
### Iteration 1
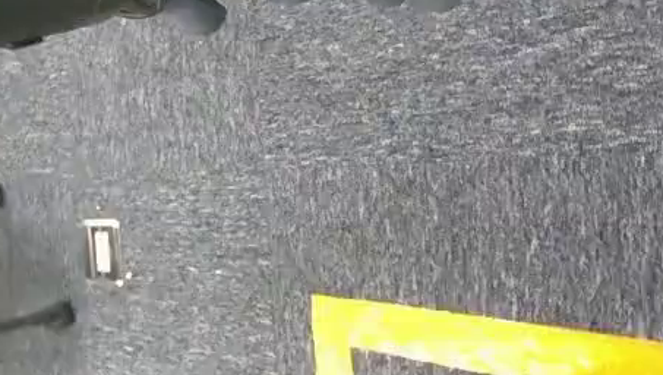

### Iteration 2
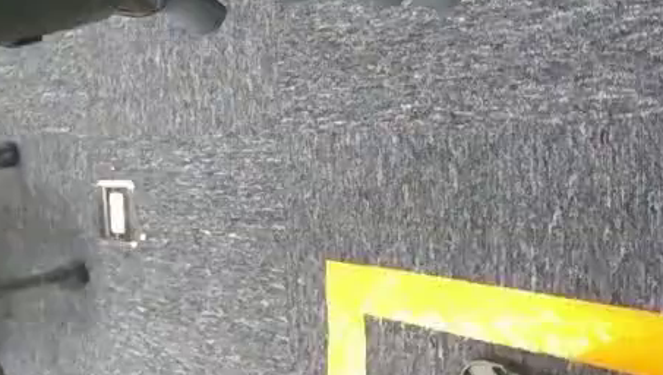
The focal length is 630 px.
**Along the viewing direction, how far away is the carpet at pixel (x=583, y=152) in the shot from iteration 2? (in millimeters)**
620mm

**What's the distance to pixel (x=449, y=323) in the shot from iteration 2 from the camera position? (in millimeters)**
704mm

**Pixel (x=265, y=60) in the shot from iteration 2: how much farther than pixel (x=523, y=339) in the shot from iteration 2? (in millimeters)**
168mm

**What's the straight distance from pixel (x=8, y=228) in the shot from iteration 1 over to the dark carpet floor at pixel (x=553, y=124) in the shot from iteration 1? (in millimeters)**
987mm

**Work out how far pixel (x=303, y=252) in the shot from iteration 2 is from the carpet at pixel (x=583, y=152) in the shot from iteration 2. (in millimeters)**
359mm

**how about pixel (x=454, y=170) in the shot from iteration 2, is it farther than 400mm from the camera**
yes

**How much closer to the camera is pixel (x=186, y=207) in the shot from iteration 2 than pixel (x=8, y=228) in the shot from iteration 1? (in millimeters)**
232mm

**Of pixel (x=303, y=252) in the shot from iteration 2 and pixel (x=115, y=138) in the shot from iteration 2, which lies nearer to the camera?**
pixel (x=303, y=252) in the shot from iteration 2

